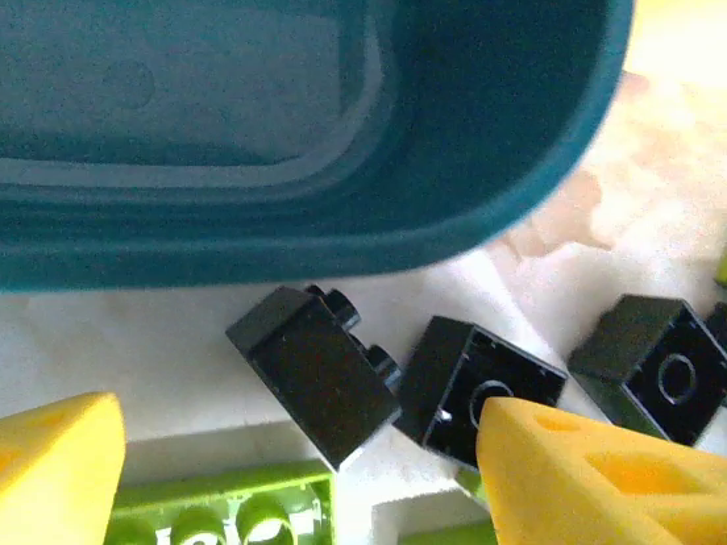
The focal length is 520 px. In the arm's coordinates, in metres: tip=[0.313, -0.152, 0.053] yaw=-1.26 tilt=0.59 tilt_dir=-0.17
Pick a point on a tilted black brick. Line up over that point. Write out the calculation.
Tilted black brick: pixel (312, 369)
Spot straight below the gripper: (287, 408)
Error right in the picture ≈ 0.006 m
Error up in the picture ≈ 0.008 m
Picture right, in the arm's axes = (cos(yaw), sin(yaw)) = (cos(-1.26), sin(-1.26)) = (0.306, -0.952)
Picture up, in the arm's axes = (-sin(yaw), cos(yaw)) = (0.952, 0.306)
Move = error right × picture right + error up × picture up = 0.006 × (0.306, -0.952) + 0.008 × (0.952, 0.306) = (0.009, -0.003) m
New position = tip + move = (0.313, -0.152) + (0.009, -0.003) = (0.322, -0.155) m
Length of the move = √(0.009² + (-0.003)²) = 0.009 m
Lined up to begin with (within 0.02 m)? 0.009 < 0.02, so yes
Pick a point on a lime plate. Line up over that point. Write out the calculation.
Lime plate: pixel (220, 512)
Spot straight below the gripper: (287, 408)
Error right in the picture ≈ -0.009 m
Error up in the picture ≈ -0.029 m
Picture right, in the arm's axes = (cos(yaw), sin(yaw)) = (cos(-1.26), sin(-1.26)) = (0.306, -0.952)
Picture up, in the arm's axes = (-sin(yaw), cos(yaw)) = (0.952, 0.306)
Move = error right × picture right + error up × picture up = -0.009 × (0.306, -0.952) + (-0.029) × (0.952, 0.306) = (-0.030, 0.000) m
New position = tip + move = (0.313, -0.152) + (-0.030, 0.000) = (0.283, -0.152) m
Length of the move = √((-0.030)² + 0.000²) = 0.030 m
Lined up to begin with (within 0.02 m)? 0.030 ≥ 0.02, so no
